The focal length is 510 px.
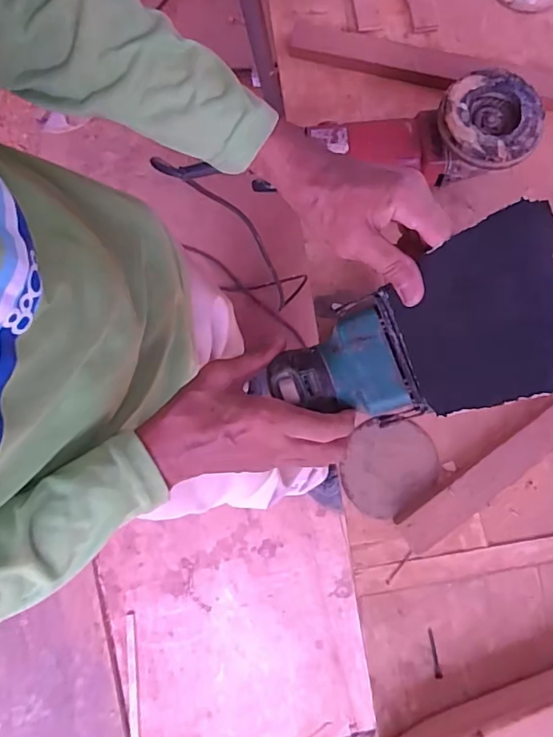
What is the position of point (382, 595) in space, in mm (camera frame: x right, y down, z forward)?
(99, 199, 476)

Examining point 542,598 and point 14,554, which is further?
point 542,598

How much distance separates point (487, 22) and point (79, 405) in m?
0.571

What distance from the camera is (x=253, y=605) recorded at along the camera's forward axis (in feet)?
4.543

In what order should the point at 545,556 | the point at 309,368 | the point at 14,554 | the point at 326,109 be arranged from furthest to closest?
1. the point at 326,109
2. the point at 545,556
3. the point at 309,368
4. the point at 14,554

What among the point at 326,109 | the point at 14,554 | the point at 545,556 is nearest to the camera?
the point at 14,554

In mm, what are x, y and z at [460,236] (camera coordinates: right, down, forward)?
(124, -89, 320)

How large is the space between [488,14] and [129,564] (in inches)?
54.67

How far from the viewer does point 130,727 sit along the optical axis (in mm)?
1367

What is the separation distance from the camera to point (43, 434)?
377 millimetres

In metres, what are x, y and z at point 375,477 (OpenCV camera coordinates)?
(0.095, 0.098, 0.480)

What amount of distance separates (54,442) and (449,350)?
0.284m

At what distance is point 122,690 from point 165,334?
1196 mm

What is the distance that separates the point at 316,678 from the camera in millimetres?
1348

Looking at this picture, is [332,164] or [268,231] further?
[268,231]

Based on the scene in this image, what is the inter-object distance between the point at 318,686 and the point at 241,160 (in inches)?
53.12

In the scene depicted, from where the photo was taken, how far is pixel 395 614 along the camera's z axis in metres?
0.472

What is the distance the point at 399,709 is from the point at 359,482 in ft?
0.622

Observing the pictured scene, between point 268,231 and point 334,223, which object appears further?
point 268,231

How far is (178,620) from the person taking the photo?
138.4 cm

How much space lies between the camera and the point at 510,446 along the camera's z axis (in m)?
0.452

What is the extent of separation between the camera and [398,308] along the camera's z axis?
390 mm

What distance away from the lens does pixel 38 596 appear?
399 mm
